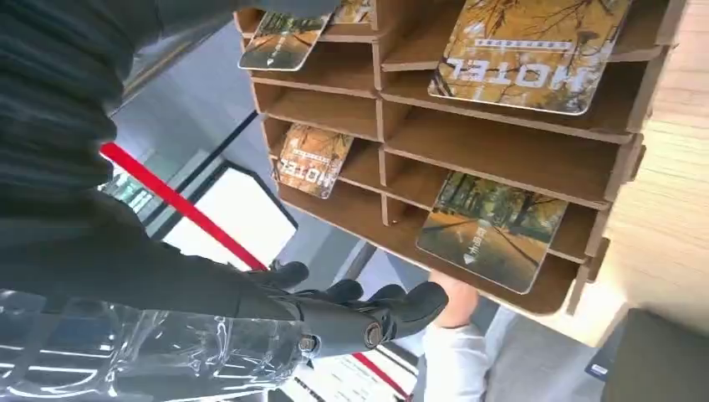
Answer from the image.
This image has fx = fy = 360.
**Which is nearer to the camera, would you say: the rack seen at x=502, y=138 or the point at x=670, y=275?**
The rack seen at x=502, y=138

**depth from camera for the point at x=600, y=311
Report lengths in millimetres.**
376 millimetres

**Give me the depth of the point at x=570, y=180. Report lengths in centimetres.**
13.3 centimetres

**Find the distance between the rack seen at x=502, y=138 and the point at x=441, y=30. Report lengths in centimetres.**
5.3 centimetres

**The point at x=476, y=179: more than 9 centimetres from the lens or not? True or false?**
True

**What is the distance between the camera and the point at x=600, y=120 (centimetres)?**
11.5 centimetres

